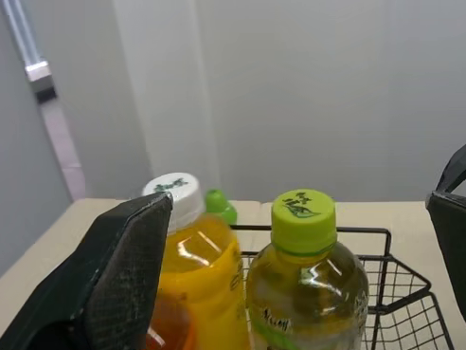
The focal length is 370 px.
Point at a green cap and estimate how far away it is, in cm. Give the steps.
Pixel: (303, 223)
Opposite edges: (304, 189), (304, 255)
Size in the image = 255 - 189 = 66 px
True size ~ 3.2 cm
Depth = focal length * true size / size in the image = 370 * 3.2 / 66 = 17.9 cm
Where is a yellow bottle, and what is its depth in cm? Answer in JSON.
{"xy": [203, 261], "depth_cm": 19.6}
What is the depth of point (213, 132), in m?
1.109
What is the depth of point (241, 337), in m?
0.230
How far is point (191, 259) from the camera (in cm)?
19.4
